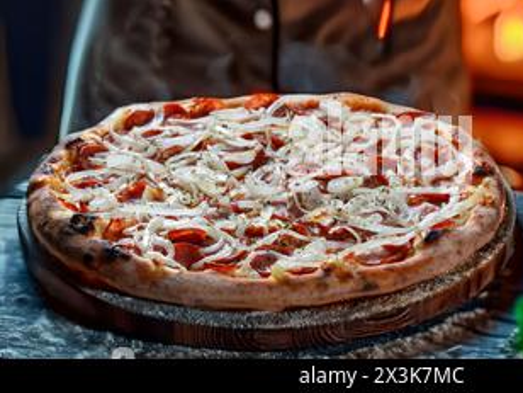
Q1. Can you estimate how long the round pizza @ [265, 199] is? A rough figure will do. Tell me briefly.
A1. Along its longest axis, the round pizza @ [265, 199] measures 0.3 m.

Q2. depth from camera for the round pizza @ [265, 199]
A rough figure will do. Tell me briefly.
A2. From the lens, the round pizza @ [265, 199] is about 1.4 m away.

